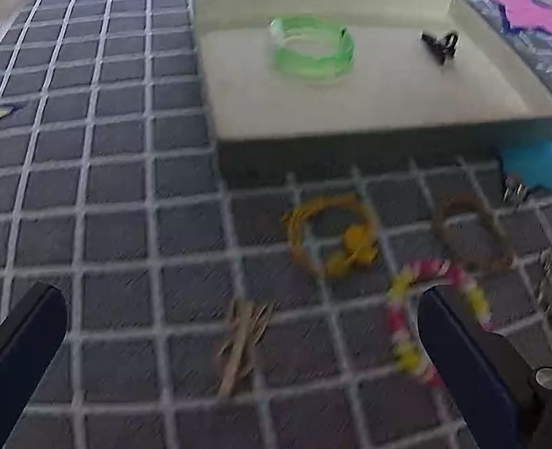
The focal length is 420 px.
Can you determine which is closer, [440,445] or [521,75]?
[440,445]

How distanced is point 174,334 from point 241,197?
0.301ft

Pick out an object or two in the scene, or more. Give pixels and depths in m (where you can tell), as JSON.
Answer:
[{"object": "pink-and-yellow bead bracelet", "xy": [397, 323]}, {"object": "black hair clip", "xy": [440, 42], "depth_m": 0.346}, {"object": "yellow bracelet", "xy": [332, 235]}, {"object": "shallow grey-green tray", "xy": [374, 135], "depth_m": 0.248}, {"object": "tan clip", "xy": [240, 342], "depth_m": 0.200}, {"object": "green bangle", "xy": [312, 46]}]

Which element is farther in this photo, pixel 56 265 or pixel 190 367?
pixel 56 265

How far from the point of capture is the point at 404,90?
321 mm

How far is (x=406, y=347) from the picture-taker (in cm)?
20.0

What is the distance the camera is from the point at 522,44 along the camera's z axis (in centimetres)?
40.4

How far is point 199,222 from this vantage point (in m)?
0.239

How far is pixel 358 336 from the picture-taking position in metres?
0.209

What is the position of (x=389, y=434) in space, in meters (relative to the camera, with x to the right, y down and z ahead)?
(0.056, 0.102, 0.182)

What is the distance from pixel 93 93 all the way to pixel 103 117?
31 mm

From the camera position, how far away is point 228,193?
0.252 m

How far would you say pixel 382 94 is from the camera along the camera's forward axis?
1.033 feet

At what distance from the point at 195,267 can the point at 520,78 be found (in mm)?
334

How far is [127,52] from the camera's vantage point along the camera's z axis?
32.5 centimetres

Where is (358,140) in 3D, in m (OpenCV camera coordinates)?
(0.051, -0.050, 0.249)

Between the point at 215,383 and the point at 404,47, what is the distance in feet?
1.078

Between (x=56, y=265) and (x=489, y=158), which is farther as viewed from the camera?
(x=489, y=158)
